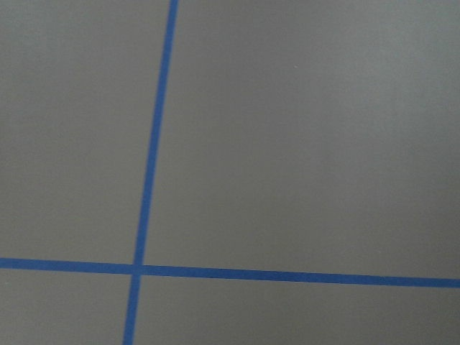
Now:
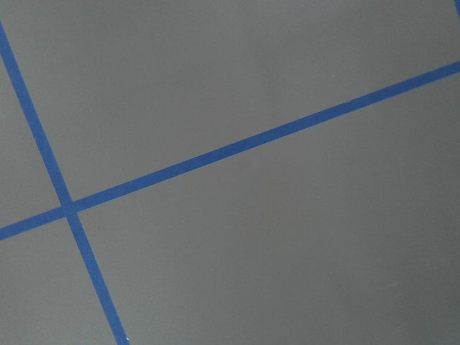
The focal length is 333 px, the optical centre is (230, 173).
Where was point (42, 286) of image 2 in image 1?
[25, 327]
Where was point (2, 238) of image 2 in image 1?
[11, 271]
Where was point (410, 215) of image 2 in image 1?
out of view
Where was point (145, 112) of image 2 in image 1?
[178, 210]
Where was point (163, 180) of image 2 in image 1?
[169, 273]
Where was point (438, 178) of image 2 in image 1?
out of view
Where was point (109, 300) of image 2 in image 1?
out of view
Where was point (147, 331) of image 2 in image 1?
out of view
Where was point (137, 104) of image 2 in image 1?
[174, 202]
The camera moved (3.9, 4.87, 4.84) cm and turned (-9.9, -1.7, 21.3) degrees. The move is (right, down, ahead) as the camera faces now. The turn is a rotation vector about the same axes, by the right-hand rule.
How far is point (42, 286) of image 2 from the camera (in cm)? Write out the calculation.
In image 1: (25, 327)
Lens distortion: small
Corrected for the turn = (25, 327) rotated by (9.9, 1.7, -21.3) degrees = (106, 316)
Disparity in x = 106 - 42 = 64 px
Pixels from centre = 106 - 230 = -124 px
Depth = (focal length * move right - pixels from centre * move ahead) / disparity = (333 * 3.9 - (-124) * 4.84) / 64 = (1298.7 - (-600.16)) / 64 = 1898.86 / 64 = 29.7 cm
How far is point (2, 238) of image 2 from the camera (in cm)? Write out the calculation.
In image 1: (11, 271)
Lens distortion: small
Corrected for the turn = (11, 271) rotated by (9.9, 1.7, -21.3) degrees = (72, 276)
Disparity in x = 72 - 2 = 70 px
Pixels from centre = 72 - 230 = -158 px
Depth = (focal length * move right - pixels from centre * move ahead) / disparity = (333 * 3.9 - (-158) * 4.84) / 70 = (1298.7 - (-764.72)) / 70 = 2063.42 / 70 = 29.5 cm
